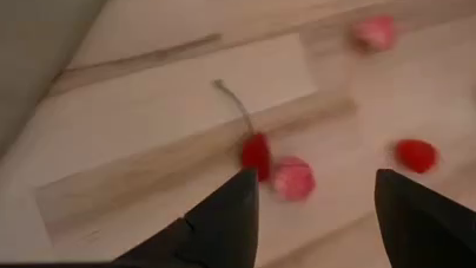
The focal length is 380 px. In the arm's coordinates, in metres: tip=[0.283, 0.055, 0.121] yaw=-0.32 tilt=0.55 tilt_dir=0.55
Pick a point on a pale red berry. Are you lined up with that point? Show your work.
Pale red berry: at (292, 178)
Spot straight below the gripper: (219, 167)
Gap right in the picture ~ 0.043 m
Gap up in the picture ~ -0.007 m
Picture right, in the arm's axes = (cos(yaw), sin(yaw)) = (cos(-0.32), sin(-0.32)) = (0.949, -0.315)
Picture up, in the arm's axes = (-sin(yaw), cos(yaw)) = (0.315, 0.949)
Move = gap right * picture right + gap up * picture up = 0.043 * (0.949, -0.315) + (-0.007) * (0.315, 0.949) = (0.039, -0.020) m
Goal = tip + move = (0.283, 0.055) + (0.039, -0.020) = (0.322, 0.035) m
Distance to move = sqrt(0.039**2 + (-0.020)**2) = 0.044 m
Lined up (within 0.02 m)? 0.044 >= 0.02, so no
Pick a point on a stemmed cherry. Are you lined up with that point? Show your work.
Stemmed cherry: at (255, 154)
Spot straight below the gripper: (219, 167)
Gap right in the picture ~ 0.022 m
Gap up in the picture ~ 0.008 m
Picture right, in the arm's axes = (cos(yaw), sin(yaw)) = (cos(-0.32), sin(-0.32)) = (0.949, -0.315)
Picture up, in the arm's axes = (-sin(yaw), cos(yaw)) = (0.315, 0.949)
Move = gap right * picture right + gap up * picture up = 0.022 * (0.949, -0.315) + 0.008 * (0.315, 0.949) = (0.023, 0.001) m
Goal = tip + move = (0.283, 0.055) + (0.023, 0.001) = (0.306, 0.056) m
Distance to move = sqrt(0.023**2 + 0.001**2) = 0.023 m
Lined up (within 0.02 m)? 0.023 >= 0.02, so no
